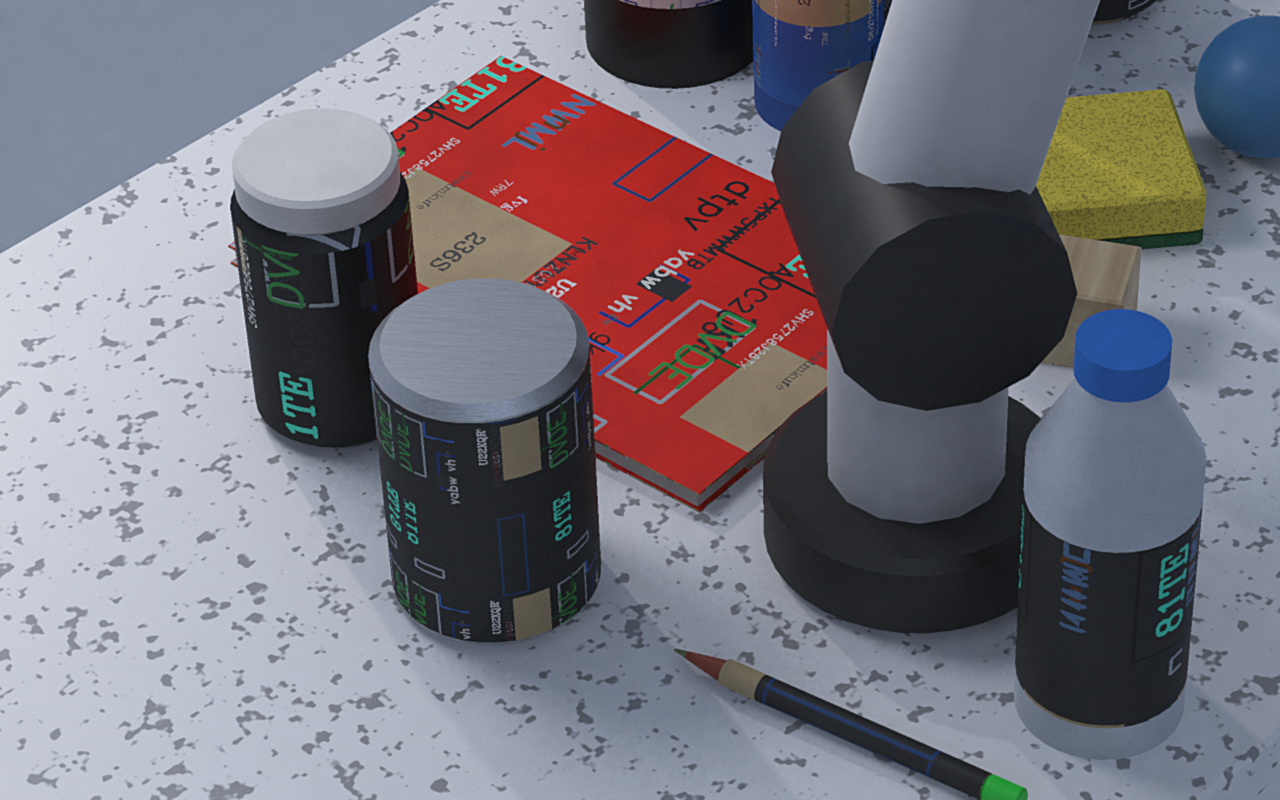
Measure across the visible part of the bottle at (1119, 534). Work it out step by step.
Real size ≈ 5.7 cm
Opposite edges: (1022, 528), (1199, 540)
Size in the image = √((1199 − 1022)² + (540 − 528)²) = 177 px
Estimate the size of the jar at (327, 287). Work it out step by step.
Real size ≈ 12.5 cm
Opposite edges: (310, 109), (344, 447)
Size in the image = √((344 − 310)² + (447 − 109)²) = 340 px
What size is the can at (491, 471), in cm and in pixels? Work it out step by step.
Real size ≈ 12.6 cm
Opposite edges: (471, 279), (509, 642)
Size in the image = √((509 − 471)² + (642 − 279)²) = 365 px
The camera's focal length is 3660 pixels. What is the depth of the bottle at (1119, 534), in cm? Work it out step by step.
Distance from the camera = focal length × real size ÷ size in the image = 3660 × 5.7 ÷ 177 = 117.9 cm
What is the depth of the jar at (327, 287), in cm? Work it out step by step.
Distance from the camera = focal length × real size ÷ size in the image = 3660 × 12.5 ÷ 340 = 134.6 cm
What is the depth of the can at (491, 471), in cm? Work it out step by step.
Distance from the camera = focal length × real size ÷ size in the image = 3660 × 12.6 ÷ 365 = 126.3 cm
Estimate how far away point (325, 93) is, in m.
1.521
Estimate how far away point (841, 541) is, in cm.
125.0
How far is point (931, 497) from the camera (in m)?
1.249
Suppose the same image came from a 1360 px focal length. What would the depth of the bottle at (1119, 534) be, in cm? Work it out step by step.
Distance from the camera = focal length × real size ÷ size in the image = 1360 × 5.7 ÷ 177 = 43.8 cm
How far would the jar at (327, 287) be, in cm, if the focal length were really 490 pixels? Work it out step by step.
Distance from the camera = focal length × real size ÷ size in the image = 490 × 12.5 ÷ 340 = 18.0 cm
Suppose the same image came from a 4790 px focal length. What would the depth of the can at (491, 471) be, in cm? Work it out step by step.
Distance from the camera = focal length × real size ÷ size in the image = 4790 × 12.6 ÷ 365 = 165.4 cm
